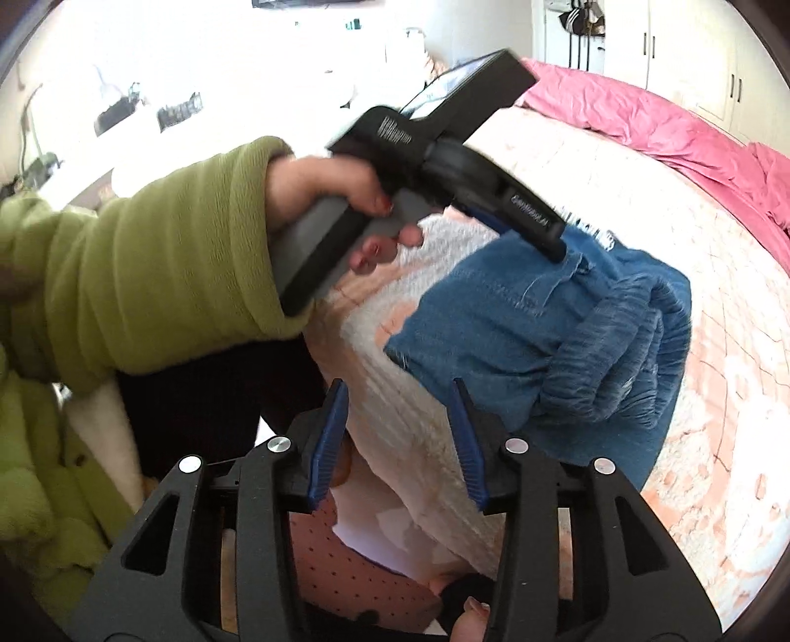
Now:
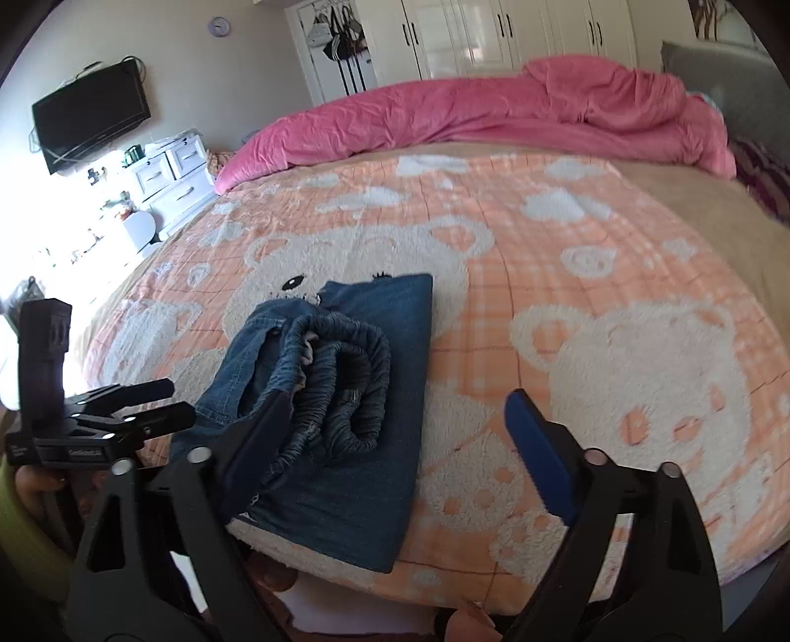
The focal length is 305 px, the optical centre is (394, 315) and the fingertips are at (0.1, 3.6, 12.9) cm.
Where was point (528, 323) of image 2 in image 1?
[733, 367]
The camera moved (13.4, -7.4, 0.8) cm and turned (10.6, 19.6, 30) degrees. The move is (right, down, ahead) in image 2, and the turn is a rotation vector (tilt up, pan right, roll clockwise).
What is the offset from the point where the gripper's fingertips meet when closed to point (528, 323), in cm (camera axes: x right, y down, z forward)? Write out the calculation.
In image 1: (733, 367)
Lens distortion: too large to triangulate
Estimated depth: about 23.4 cm
Right of the camera: about 11.0 cm
Down from the camera: about 0.6 cm
From the fingertips = (right, down, depth) - fingertips = (11.0, 0.6, 23.4) - (0.1, 3.6, 12.9) = (10.9, -3.0, 10.5) cm
Would closing now pinch that exact spot? no
